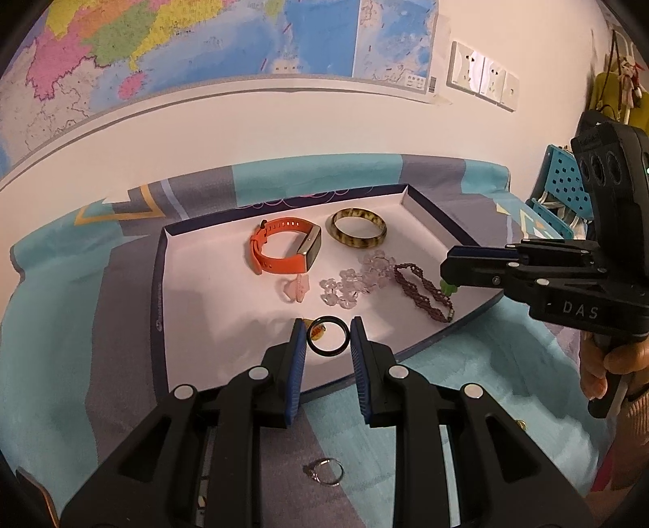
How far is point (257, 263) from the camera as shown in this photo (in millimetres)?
204

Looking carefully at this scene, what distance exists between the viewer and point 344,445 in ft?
0.404

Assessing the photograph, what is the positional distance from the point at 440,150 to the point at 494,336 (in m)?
0.349

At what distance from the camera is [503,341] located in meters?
0.179

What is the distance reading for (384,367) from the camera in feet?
0.271

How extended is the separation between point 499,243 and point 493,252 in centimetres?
19.6

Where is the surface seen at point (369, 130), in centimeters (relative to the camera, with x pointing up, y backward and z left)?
(19.2, -32.6, -6.3)

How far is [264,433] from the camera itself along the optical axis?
0.124 meters

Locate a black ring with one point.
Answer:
[327, 336]

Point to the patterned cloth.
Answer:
(81,325)

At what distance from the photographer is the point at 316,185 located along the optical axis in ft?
1.080

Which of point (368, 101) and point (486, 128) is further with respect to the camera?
point (486, 128)

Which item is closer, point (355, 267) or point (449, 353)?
point (449, 353)

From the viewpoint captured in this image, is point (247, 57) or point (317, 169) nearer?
point (247, 57)

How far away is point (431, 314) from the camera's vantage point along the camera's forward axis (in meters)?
0.196

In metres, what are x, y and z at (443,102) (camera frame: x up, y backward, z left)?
(0.272, -0.328, -0.201)

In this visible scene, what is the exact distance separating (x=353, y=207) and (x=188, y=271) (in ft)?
0.638

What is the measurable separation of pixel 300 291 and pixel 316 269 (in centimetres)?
3.2

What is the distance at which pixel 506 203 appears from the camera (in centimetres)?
39.0

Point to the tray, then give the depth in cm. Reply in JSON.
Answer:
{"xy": [160, 284], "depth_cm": 17.0}
